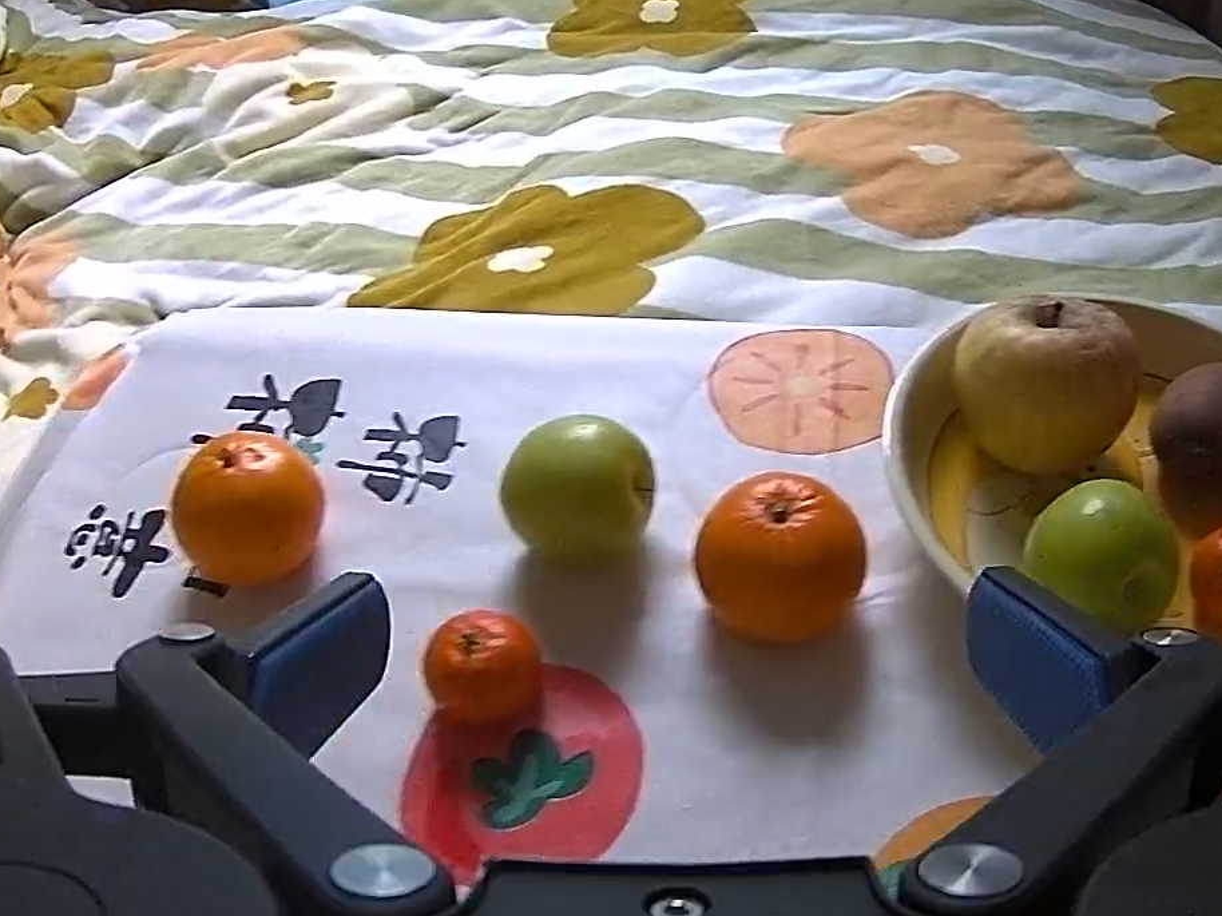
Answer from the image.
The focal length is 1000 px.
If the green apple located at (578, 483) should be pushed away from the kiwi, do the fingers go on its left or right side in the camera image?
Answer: right
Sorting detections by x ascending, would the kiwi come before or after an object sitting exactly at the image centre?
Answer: after
